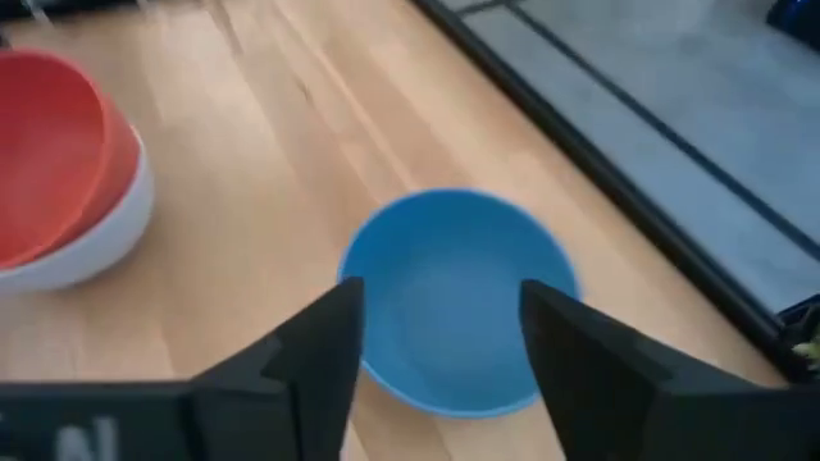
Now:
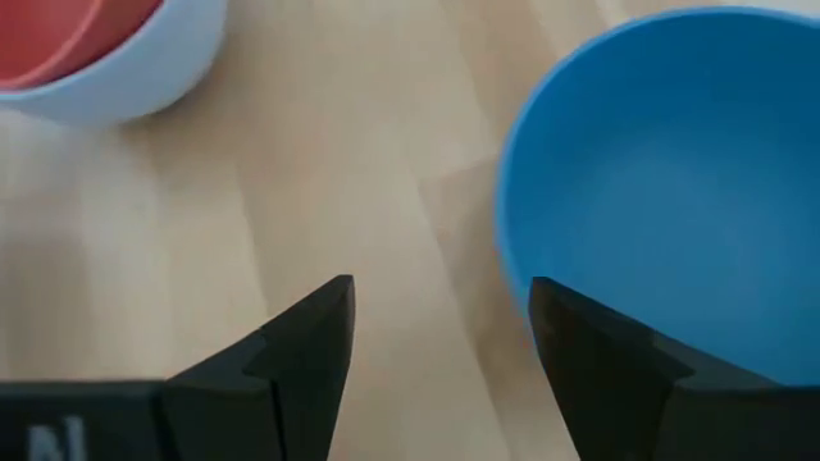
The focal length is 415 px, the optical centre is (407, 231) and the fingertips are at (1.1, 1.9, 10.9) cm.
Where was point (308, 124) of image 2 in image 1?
[213, 272]
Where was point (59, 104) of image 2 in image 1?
[36, 273]
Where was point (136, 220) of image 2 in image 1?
[67, 362]
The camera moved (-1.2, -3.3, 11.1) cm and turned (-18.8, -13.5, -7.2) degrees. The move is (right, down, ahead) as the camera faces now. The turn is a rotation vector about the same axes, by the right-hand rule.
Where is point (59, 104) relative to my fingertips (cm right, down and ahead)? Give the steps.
In image 1: (36, 273)
Lens distortion: small
Without the rotation = (36, 273) rotated by (18.8, 13.5, 7.2) degrees = (180, 103)
Parallax in x = 180 − 59 = 121 px
Pixels from centre = 180 − 407 = -227 px
Depth = (focal length × move right − pixels from centre × move ahead) / parallax = (415 × (-1.2) − (-227) × 11.1) / 121 = (-498 − (-2519.7)) / 121 = 2021.7 / 121 = 16.7 cm
Right of the camera ≈ -14.2 cm
Down from the camera ≈ -5.2 cm
From the fingertips = (right, down, depth) − fingertips = (-14.2, -5.2, 16.7) − (1.1, 1.9, 10.9) = (-15.3, -7.1, 5.8) cm
Between the fingers? no
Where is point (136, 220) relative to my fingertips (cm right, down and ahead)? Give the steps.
In image 1: (67, 362)
Lens distortion: small
Without the rotation = (67, 362) rotated by (18.8, 13.5, 7.2) degrees = (210, 183)
Parallax in x = 210 − 136 = 74 px
Pixels from centre = 210 − 407 = -197 px
Depth = (focal length × move right − pixels from centre × move ahead) / parallax = (415 × (-1.2) − (-197) × 11.1) / 74 = (-498 − (-2186.7)) / 74 = 1688.7 / 74 = 22.8 cm
Right of the camera ≈ -15.1 cm
Down from the camera ≈ -0.6 cm
From the fingertips = (right, down, depth) − fingertips = (-15.1, -0.6, 22.8) − (1.1, 1.9, 10.9) = (-16.2, -2.5, 11.9) cm
Between the fingers? no
